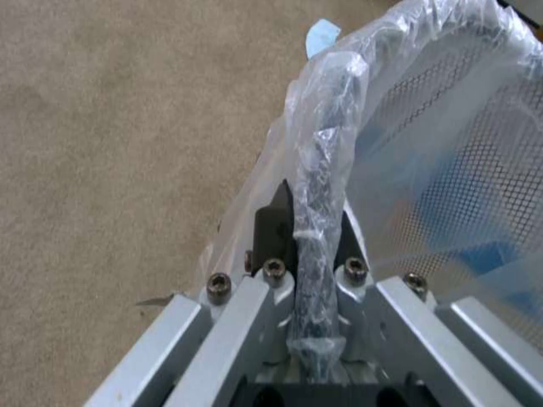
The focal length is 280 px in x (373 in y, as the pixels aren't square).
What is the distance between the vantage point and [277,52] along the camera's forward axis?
2.357 feet

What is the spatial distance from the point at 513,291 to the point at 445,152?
8.5 centimetres

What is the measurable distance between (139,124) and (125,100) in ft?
0.16

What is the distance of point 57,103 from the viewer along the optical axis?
484 mm

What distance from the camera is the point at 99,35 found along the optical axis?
56.6cm

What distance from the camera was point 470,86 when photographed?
0.489ft

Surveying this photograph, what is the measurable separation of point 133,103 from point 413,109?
20.60 inches

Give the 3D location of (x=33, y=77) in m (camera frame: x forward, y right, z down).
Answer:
(0.487, -0.424, -0.172)

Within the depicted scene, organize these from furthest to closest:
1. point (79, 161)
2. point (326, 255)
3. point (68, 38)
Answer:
point (68, 38)
point (79, 161)
point (326, 255)

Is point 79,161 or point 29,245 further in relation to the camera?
point 79,161

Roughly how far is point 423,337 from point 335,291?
33mm

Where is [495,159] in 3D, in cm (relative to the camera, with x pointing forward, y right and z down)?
(16.9, 14.1, -2.2)

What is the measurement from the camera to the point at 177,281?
43.5cm

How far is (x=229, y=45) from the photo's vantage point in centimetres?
67.4

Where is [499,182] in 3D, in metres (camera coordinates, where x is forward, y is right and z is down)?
(0.173, 0.147, -0.011)

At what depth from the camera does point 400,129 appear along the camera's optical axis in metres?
0.17

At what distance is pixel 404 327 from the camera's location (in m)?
0.07

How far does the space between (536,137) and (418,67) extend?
0.08 metres

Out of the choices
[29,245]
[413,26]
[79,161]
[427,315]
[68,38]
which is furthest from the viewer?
[68,38]

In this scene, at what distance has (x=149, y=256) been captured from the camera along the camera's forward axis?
0.44 meters

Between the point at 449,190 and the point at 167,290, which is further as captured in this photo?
the point at 167,290

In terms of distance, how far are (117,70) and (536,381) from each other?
2.138 ft

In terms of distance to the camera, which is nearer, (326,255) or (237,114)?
(326,255)
